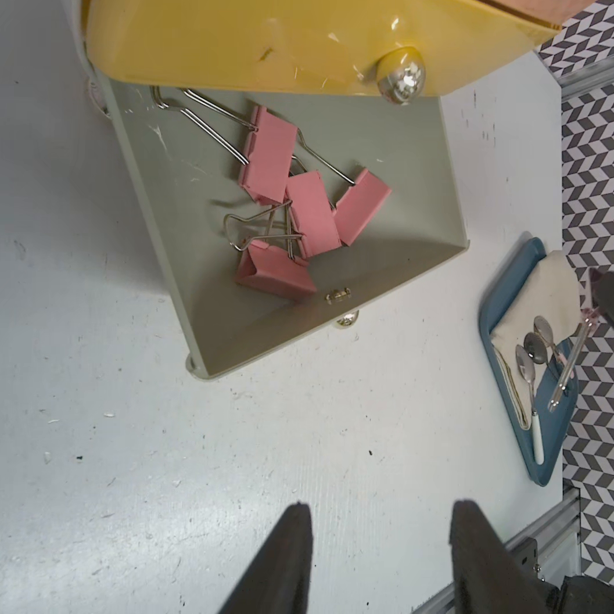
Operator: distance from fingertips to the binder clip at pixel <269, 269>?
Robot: 17.2 cm
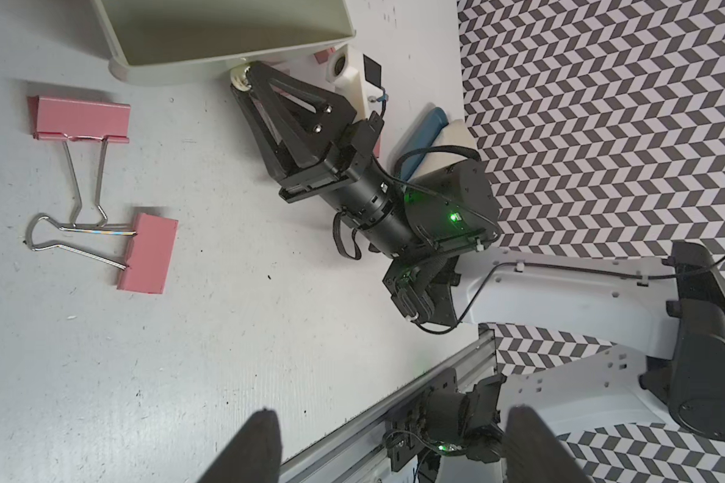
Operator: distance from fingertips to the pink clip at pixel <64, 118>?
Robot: 27.2 cm
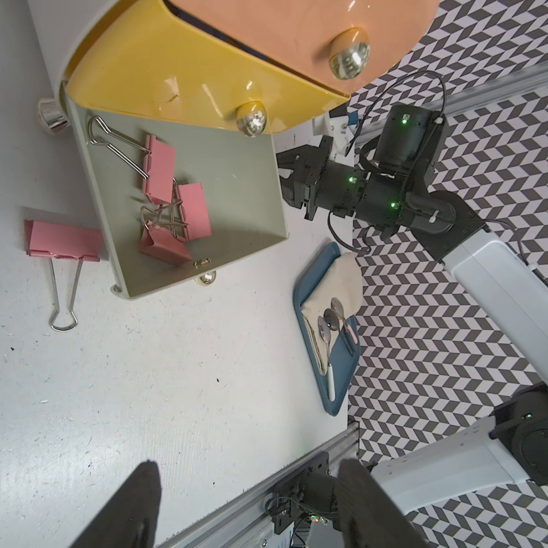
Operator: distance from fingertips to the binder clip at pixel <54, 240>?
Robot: 21.9 cm
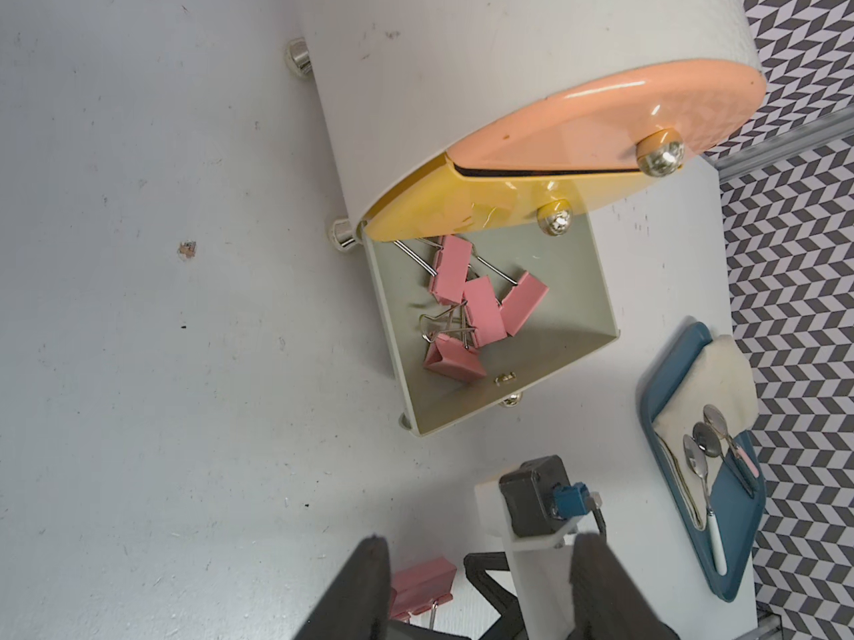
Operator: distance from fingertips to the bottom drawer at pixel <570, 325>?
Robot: 31.8 cm
